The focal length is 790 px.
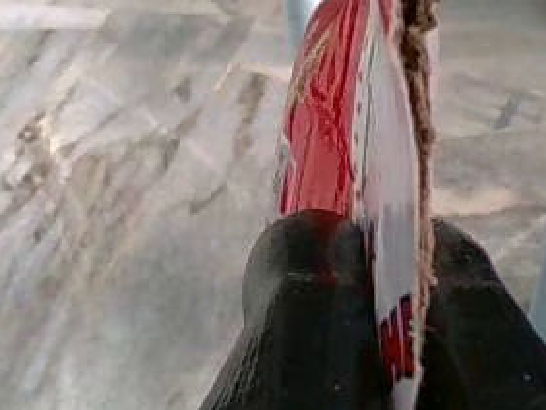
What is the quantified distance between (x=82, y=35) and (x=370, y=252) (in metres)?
1.445

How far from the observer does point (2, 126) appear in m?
1.335

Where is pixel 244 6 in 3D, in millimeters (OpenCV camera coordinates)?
(-49, -349, 1380)

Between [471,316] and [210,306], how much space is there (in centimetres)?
96.3

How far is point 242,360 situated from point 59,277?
1084 millimetres

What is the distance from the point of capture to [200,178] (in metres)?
1.159

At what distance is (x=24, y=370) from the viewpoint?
1.026 meters

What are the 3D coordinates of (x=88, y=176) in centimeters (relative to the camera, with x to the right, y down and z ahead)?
(-28.2, -4.2, 121.6)

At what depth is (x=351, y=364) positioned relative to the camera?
2.57 inches

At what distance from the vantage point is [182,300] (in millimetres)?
1033

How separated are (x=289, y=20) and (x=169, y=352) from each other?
1.733 feet

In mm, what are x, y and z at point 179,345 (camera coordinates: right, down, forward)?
(-116, 176, 993)

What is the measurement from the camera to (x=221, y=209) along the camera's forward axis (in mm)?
1112

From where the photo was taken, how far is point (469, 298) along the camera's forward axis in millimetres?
70

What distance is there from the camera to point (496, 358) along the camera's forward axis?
65mm

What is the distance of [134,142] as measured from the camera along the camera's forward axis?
4.058 ft
